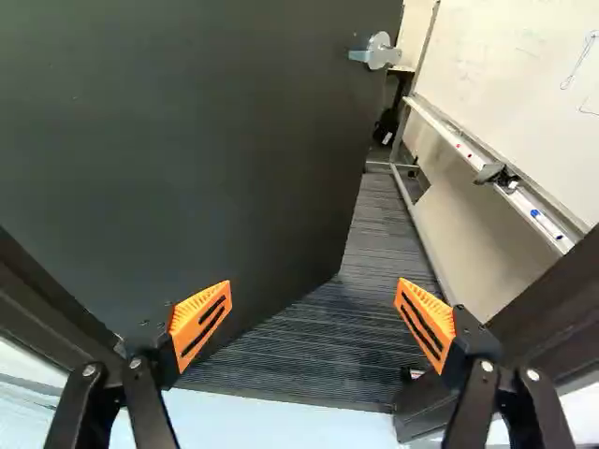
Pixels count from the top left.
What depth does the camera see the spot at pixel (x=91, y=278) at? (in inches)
Approximately 18.3 in.
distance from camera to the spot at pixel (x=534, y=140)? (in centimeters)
Approximately 66.3 cm.
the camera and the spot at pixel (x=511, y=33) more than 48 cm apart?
Yes.
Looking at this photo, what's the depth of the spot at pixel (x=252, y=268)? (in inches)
Approximately 30.5 in.
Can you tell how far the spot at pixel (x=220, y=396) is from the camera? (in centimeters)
Approximately 80.5 cm.
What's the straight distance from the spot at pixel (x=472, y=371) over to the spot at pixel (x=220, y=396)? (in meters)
Approximately 0.960 m.
